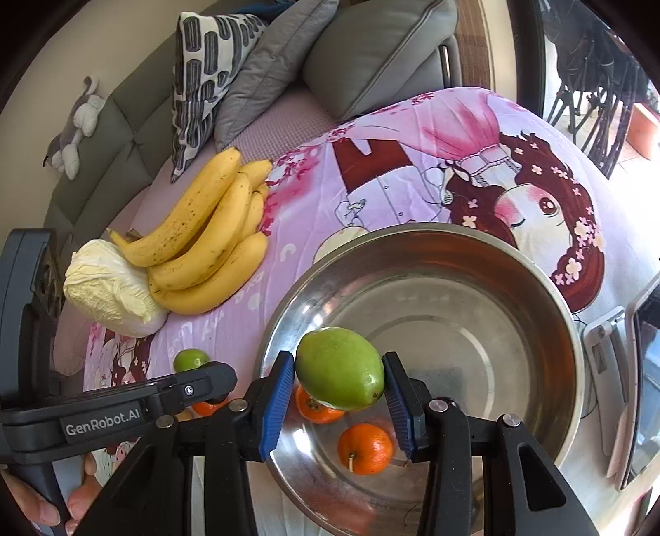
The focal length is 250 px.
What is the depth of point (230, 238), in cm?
24.4
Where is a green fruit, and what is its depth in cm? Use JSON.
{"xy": [340, 369], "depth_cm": 10.2}
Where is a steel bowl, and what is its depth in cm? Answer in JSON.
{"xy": [475, 323], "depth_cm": 16.6}
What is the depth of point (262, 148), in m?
0.392
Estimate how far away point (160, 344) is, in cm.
29.9
